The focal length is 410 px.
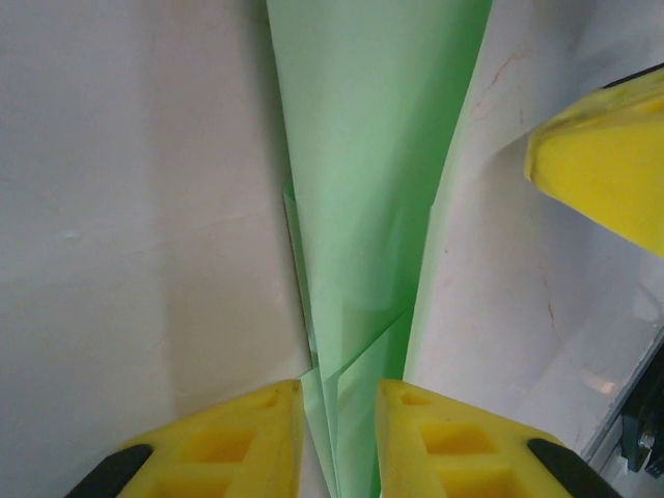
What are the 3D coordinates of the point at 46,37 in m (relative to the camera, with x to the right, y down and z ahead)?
(-0.041, -0.030, 0.058)

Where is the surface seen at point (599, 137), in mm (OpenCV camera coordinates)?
(66, -27, 99)

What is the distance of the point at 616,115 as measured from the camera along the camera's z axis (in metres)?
0.102

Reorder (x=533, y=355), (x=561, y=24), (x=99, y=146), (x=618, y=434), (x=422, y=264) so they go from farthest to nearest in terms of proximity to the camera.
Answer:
(x=618, y=434), (x=533, y=355), (x=561, y=24), (x=422, y=264), (x=99, y=146)

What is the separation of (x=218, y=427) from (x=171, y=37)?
6.8 cm

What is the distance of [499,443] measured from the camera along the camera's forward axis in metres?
0.063

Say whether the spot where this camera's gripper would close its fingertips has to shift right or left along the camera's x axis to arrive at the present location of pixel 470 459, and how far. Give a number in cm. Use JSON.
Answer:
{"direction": "right", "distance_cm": 1.9}

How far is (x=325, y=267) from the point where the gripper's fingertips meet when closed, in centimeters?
3.1

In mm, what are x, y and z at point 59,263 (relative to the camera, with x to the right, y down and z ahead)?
(-44, 2, 65)

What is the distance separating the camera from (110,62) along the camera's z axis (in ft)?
0.209

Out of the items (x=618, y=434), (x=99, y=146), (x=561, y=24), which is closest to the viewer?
(x=99, y=146)

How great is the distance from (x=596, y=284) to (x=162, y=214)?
21.7 cm

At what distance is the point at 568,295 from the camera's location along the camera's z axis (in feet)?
0.622

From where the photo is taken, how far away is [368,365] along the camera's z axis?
113 millimetres

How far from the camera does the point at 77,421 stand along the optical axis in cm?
7.0

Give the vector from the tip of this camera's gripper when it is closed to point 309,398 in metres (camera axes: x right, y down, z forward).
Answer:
(-0.007, 0.003, 0.009)

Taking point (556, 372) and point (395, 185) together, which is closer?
point (395, 185)

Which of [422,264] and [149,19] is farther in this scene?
[422,264]

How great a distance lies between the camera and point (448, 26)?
0.107 meters

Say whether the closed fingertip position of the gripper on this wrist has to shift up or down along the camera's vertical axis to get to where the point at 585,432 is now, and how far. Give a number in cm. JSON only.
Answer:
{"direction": "down", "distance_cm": 7.7}

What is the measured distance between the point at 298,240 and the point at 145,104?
0.040m

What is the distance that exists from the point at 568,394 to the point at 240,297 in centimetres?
20.6

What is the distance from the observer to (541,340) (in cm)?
18.1

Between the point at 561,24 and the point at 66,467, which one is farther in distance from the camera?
the point at 561,24

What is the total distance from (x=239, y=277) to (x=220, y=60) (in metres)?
0.042

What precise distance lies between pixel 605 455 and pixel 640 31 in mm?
266

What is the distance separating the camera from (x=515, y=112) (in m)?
0.135
